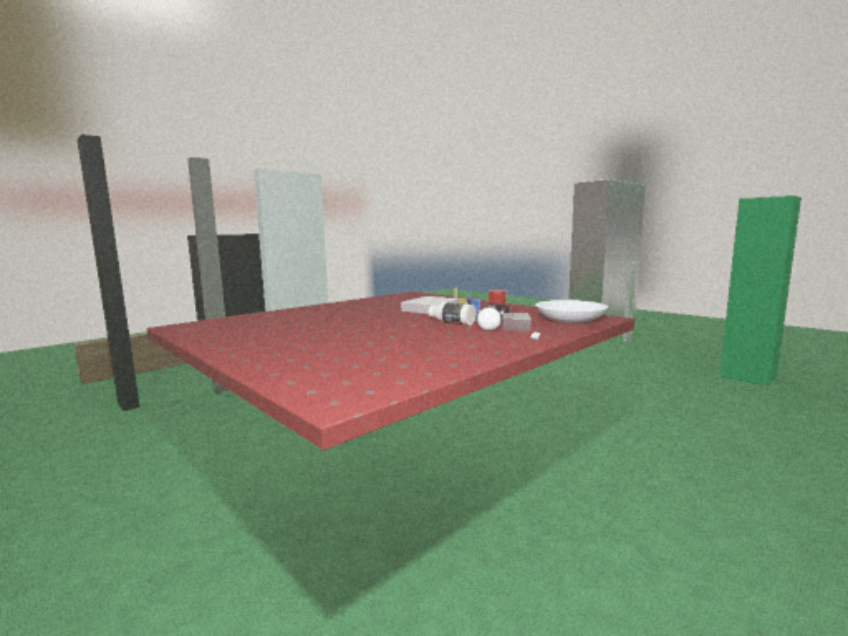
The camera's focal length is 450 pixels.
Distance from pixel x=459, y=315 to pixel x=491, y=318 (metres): 0.101
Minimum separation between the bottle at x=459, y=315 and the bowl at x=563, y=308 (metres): 0.154
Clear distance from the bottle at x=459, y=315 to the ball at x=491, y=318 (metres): 0.040
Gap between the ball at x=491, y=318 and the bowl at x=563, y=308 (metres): 0.128
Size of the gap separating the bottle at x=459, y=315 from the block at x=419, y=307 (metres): 0.075
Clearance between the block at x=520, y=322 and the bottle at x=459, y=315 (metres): 0.064
